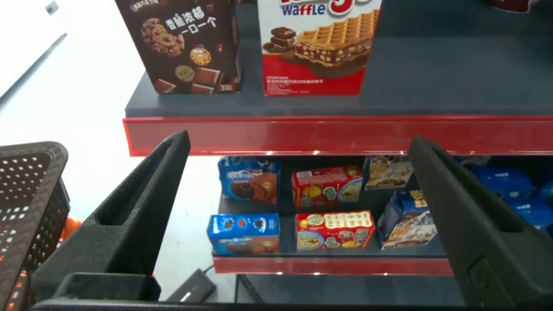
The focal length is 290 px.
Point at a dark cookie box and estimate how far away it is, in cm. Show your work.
Position in the image: (183, 31)
Endpoints: (136, 47), (237, 47)
Span in the image = 237 - 136 = 101 px
Actual span: about 8.7 cm
Distance from the camera = focal length * actual span / span in the image = 290 * 8.7 / 101 = 25.0 cm
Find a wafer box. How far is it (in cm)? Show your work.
Position in the image: (317, 33)
Endpoints: (262, 47), (371, 47)
Span in the image = 371 - 262 = 109 px
Actual span: about 9.0 cm
Distance from the camera = focal length * actual span / span in the image = 290 * 9.0 / 109 = 23.9 cm
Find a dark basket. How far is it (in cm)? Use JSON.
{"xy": [29, 245], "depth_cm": 27.1}
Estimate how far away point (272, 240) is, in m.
0.535
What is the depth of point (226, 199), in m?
0.636
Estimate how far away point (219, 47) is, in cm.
24.2
